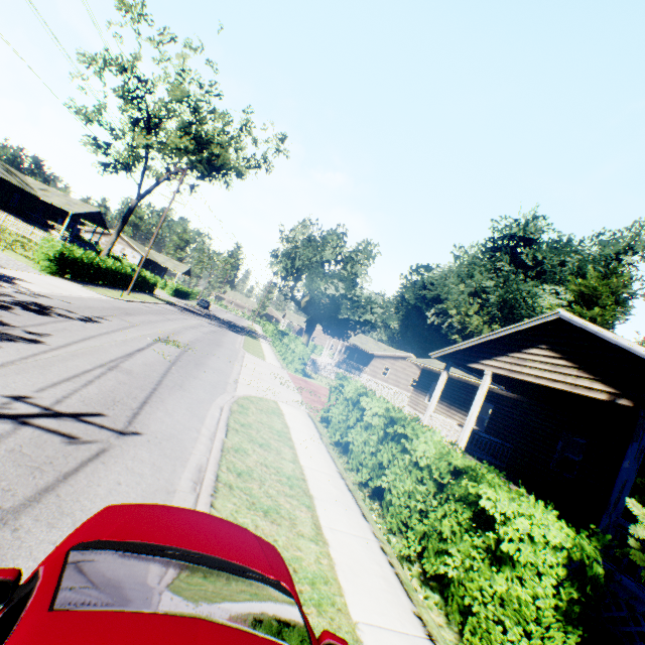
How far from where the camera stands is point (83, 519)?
376 centimetres

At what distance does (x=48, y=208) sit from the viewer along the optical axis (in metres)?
46.8

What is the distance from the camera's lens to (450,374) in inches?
862

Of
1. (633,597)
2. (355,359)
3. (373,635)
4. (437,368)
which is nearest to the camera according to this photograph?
(373,635)

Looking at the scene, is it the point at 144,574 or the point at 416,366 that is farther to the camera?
the point at 416,366

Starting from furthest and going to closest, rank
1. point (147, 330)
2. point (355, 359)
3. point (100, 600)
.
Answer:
point (355, 359) > point (147, 330) > point (100, 600)

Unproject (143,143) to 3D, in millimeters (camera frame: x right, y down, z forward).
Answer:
(-14587, -14587, 26297)

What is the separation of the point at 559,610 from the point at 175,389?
30.3 feet

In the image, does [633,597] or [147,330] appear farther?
[147,330]

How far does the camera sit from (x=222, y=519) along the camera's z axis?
10.8 ft

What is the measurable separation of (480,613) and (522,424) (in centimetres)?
1378

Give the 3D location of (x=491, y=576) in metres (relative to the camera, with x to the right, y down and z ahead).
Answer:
(2.17, 3.27, 4.14)

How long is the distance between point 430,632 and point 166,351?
12675 mm

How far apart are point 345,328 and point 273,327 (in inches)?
1022

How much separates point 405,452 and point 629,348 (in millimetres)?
5904

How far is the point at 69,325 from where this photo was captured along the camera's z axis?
11227 millimetres

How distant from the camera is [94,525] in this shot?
8.04 feet

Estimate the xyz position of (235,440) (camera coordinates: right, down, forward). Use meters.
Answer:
(-2.01, 2.73, 7.44)

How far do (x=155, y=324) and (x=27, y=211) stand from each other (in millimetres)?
41090

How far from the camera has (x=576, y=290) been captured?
135ft

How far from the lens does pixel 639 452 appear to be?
7.13 meters

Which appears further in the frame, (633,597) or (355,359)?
(355,359)

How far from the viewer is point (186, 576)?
203 centimetres
